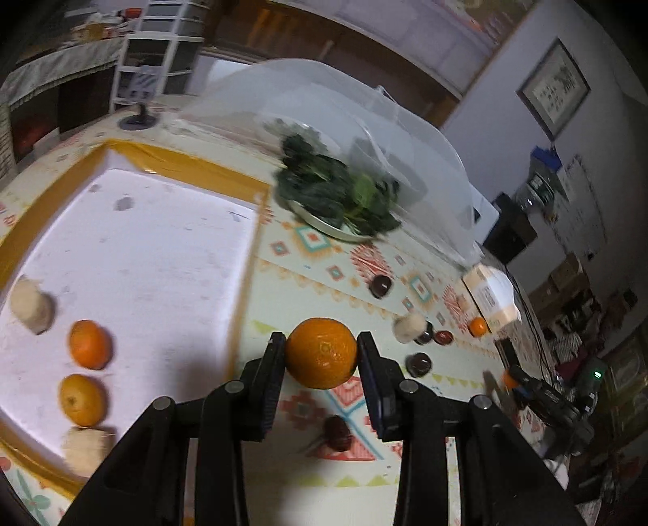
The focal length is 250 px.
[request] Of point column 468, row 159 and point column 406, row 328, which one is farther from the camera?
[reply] point column 468, row 159
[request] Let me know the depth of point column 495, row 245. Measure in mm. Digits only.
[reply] 1362
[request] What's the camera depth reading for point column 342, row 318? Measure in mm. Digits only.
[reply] 257
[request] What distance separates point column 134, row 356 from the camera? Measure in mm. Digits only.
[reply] 133
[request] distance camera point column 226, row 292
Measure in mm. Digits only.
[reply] 205
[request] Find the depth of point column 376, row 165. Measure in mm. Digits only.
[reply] 391
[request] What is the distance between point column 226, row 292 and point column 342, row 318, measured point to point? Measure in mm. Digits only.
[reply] 120
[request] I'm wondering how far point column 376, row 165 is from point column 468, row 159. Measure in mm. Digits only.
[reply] 1299
